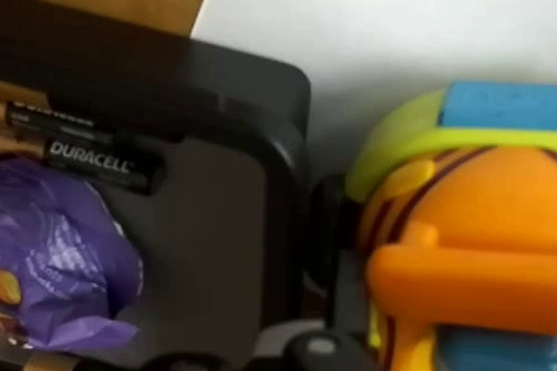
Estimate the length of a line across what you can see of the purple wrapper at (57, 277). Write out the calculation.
Physical span ≈ 4.7 cm
Edge pixels: (57, 172), (57, 349)
Span in the image = 349 - 172 = 177 px
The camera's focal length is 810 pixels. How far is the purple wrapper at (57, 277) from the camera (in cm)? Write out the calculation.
Distance from the camera = focal length · physical span / span in the image = 810 · 4.7 / 177 = 21.5 cm
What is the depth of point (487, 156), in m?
0.15
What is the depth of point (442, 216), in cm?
14.9
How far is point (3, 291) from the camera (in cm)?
21.1
